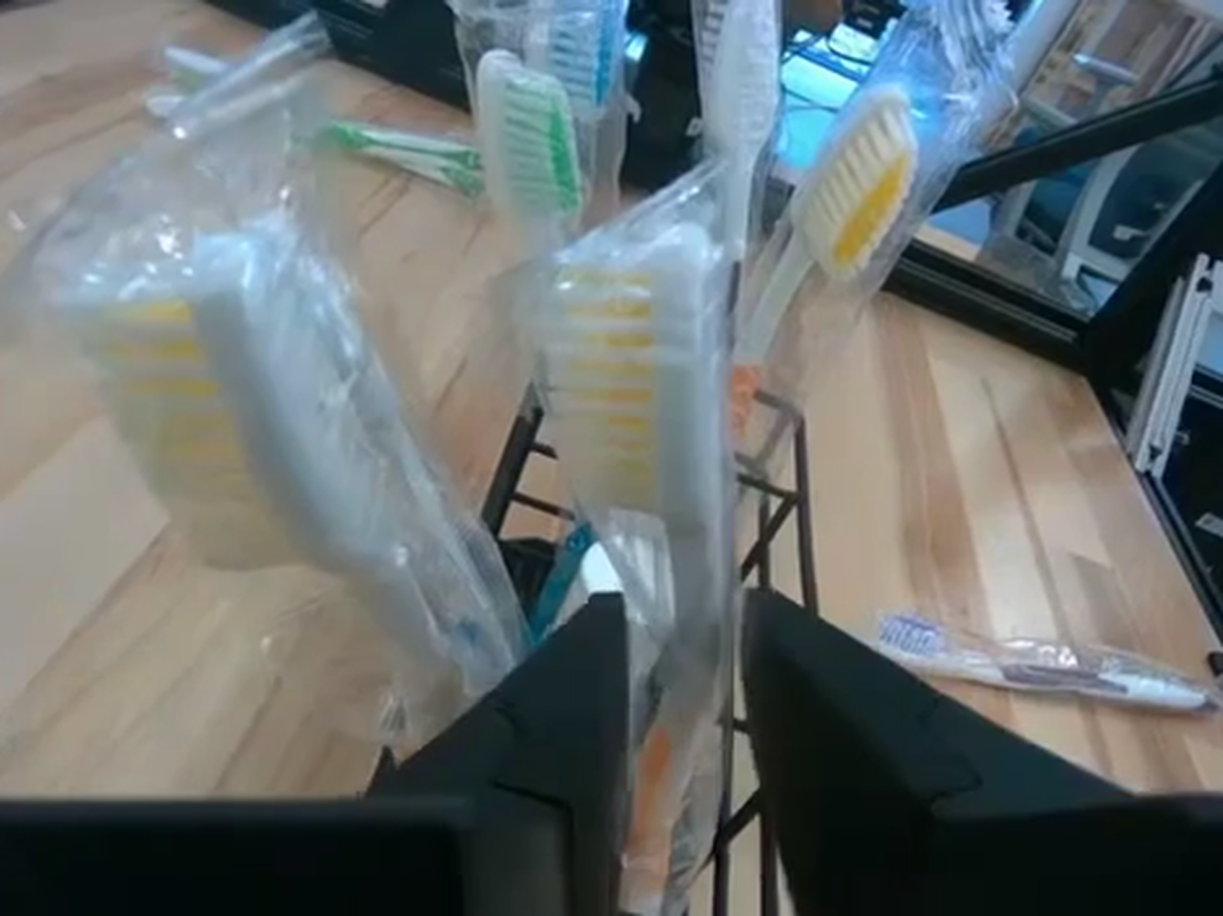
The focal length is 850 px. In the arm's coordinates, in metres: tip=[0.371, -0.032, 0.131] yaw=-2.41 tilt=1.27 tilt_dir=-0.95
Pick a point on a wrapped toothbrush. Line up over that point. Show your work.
Wrapped toothbrush: at (623, 365)
Where the gripper would land: below the image
Offset right in the image: about -0.019 m
Offset up in the image: about 0.015 m
Image right, in the arm's axes = (cos(yaw), sin(yaw)) = (cos(-2.41), sin(-2.41)) = (-0.744, -0.668)
Image up, in the arm's axes = (-sin(yaw), cos(yaw)) = (0.668, -0.744)
Move = offset right * image right + offset up * image up = -0.019 * (-0.744, -0.668) + 0.015 * (0.668, -0.744) = (0.024, 0.002) m
Goal = tip + move = (0.371, -0.032) + (0.024, 0.002) = (0.395, -0.030) m
Distance to move = sqrt(0.024^2 + 0.002^2) = 0.024 m
Lined up already (within 0.02 m)? 0.024 >= 0.02, so no
